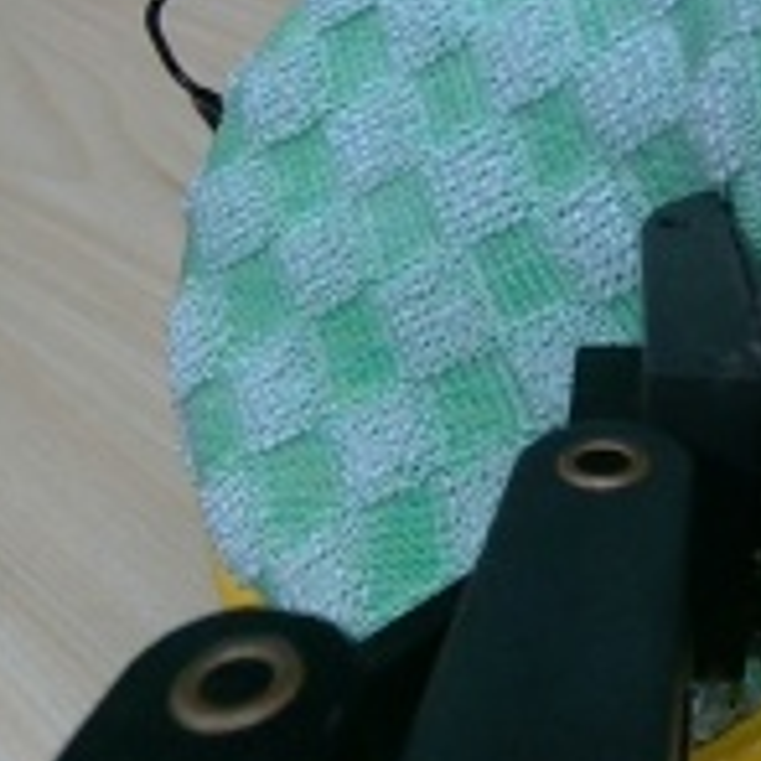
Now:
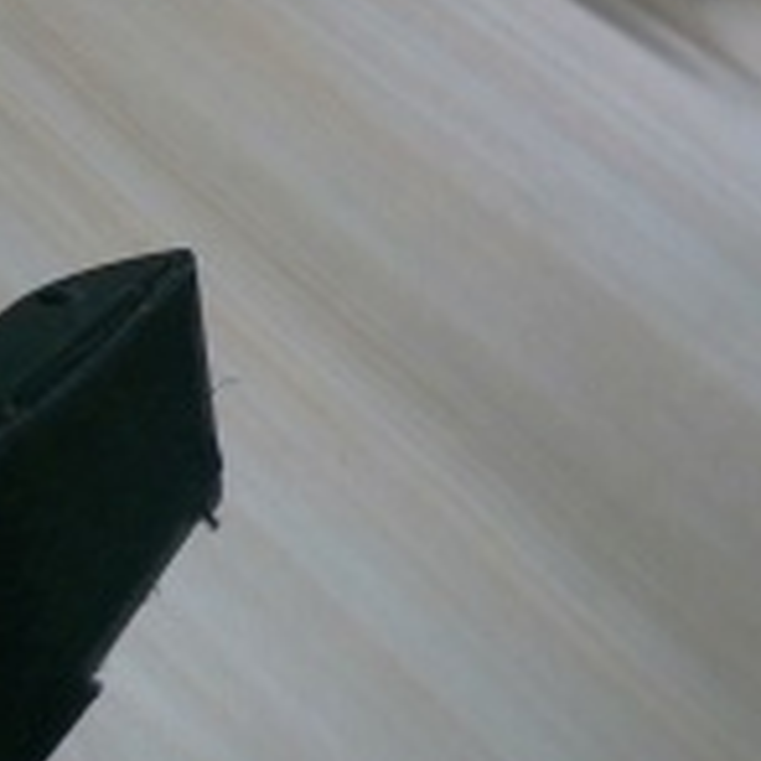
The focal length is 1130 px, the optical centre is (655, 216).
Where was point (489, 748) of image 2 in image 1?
out of view
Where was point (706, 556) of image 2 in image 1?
out of view
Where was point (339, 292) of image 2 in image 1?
hidden
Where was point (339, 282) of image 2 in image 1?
hidden
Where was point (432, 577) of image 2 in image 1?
out of view
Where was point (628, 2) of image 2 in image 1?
hidden
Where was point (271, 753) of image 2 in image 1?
out of view
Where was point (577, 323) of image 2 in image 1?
hidden
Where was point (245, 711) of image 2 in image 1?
out of view
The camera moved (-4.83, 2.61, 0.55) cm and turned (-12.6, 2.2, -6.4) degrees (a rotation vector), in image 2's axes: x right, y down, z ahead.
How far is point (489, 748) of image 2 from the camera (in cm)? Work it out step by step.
Same point in image 1: out of view, so can't triangulate
Depth ≈ 20.4 cm
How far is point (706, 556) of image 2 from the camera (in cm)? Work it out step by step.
Same point in image 1: out of view, so can't triangulate
Depth ≈ 21.5 cm
